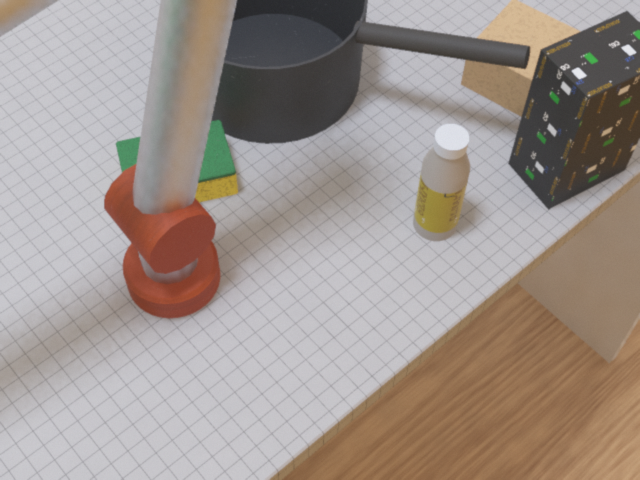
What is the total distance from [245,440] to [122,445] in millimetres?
105

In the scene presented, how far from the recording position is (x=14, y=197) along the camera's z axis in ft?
3.117

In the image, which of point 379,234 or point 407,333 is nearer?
point 407,333

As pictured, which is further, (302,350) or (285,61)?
(285,61)

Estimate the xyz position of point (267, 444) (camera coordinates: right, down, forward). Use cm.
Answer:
(-4.5, 17.6, 80.9)

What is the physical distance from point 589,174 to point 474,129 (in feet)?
0.444

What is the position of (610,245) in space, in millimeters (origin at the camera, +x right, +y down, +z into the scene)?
(477, 9, 1545)

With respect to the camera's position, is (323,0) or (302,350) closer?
(302,350)

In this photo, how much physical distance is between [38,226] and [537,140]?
0.496 metres

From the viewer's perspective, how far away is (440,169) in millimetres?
841

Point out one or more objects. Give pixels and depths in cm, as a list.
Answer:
- bottle (442, 184): 84.9 cm
- pot (324, 78): 93.1 cm

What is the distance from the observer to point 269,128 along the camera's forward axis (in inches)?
38.19

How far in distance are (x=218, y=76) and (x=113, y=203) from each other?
0.169 meters

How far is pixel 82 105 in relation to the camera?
101.8 centimetres

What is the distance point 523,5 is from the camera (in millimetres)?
1027

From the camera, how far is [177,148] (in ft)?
2.373

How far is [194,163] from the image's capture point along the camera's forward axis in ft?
2.444

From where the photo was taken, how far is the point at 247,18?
1089 millimetres
